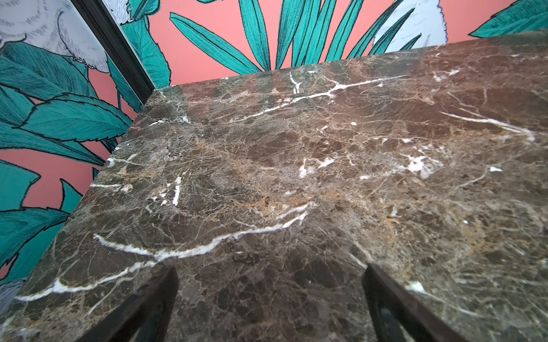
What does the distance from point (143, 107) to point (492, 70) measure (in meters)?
0.561

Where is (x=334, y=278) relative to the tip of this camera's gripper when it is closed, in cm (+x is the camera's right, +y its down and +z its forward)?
(5.1, 3.2, 5.4)

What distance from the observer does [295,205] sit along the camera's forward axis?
19.3cm

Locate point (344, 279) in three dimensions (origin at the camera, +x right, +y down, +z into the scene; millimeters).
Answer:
(58, 82, 148)

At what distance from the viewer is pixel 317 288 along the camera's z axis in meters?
0.147

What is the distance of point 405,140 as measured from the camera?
222mm

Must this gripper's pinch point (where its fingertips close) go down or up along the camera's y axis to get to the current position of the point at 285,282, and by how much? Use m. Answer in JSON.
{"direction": "down", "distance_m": 0.037}

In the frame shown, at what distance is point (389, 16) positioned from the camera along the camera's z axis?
34.3cm

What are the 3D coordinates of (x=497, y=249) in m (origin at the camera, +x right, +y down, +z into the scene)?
(0.172, 0.060, 0.144)

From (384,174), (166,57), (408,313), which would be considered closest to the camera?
(408,313)

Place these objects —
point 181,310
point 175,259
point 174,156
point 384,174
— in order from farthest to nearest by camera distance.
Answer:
point 174,156 → point 384,174 → point 175,259 → point 181,310

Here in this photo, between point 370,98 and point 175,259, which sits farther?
point 370,98

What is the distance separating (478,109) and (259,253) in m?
0.304

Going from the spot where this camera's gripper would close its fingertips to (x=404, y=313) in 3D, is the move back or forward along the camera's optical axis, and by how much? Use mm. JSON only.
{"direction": "back", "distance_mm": 27}

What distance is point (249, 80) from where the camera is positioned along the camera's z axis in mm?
368

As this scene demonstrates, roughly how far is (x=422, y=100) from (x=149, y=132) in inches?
15.93

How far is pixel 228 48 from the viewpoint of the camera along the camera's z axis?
379 mm

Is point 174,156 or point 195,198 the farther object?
point 174,156

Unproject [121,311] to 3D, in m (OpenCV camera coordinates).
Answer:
(-0.051, 0.047, 0.066)

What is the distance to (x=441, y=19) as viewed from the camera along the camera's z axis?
1.134 feet

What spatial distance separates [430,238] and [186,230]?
0.715ft

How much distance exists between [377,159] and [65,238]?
13.86 inches

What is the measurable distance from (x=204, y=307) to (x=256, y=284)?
4.3cm

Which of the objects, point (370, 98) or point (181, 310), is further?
point (370, 98)

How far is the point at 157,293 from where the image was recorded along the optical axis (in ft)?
0.261

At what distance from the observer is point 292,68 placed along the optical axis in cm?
36.8

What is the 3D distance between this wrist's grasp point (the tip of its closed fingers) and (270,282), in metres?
0.070
